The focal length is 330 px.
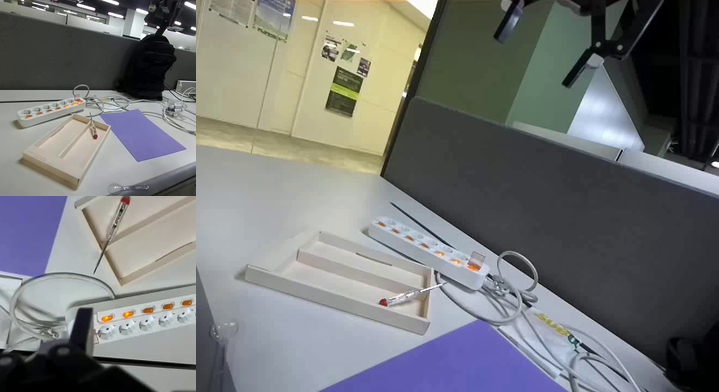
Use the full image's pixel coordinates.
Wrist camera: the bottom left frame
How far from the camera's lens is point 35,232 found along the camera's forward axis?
54.9 centimetres

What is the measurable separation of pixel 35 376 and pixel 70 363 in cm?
1.3

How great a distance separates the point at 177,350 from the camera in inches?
30.80

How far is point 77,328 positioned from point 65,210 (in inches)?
16.99

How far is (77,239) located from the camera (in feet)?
1.873

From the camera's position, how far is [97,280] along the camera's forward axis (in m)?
0.620

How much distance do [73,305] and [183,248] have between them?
0.783 feet

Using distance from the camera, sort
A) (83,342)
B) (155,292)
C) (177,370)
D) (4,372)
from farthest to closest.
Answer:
(177,370), (155,292), (83,342), (4,372)

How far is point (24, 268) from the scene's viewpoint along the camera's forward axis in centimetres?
58.0

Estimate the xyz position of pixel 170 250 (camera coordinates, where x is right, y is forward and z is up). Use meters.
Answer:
(0.140, 0.617, 0.083)

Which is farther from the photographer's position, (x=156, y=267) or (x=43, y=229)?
(x=156, y=267)

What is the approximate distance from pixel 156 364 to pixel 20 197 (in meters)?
0.509

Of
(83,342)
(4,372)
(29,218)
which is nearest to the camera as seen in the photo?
(4,372)

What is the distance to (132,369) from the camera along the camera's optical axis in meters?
0.784

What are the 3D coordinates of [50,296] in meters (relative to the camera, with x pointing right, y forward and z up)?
(-0.088, 0.622, -0.004)

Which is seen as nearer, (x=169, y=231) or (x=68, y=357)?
(x=68, y=357)

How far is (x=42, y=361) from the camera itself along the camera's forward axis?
0.118m

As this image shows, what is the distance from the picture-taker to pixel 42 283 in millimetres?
603

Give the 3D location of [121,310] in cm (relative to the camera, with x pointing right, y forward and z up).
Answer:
(4.6, 63.2, -3.1)

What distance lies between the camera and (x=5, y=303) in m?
0.604

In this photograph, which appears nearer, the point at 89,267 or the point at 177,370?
the point at 89,267

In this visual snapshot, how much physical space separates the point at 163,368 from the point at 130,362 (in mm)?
95

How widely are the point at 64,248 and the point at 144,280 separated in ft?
0.573
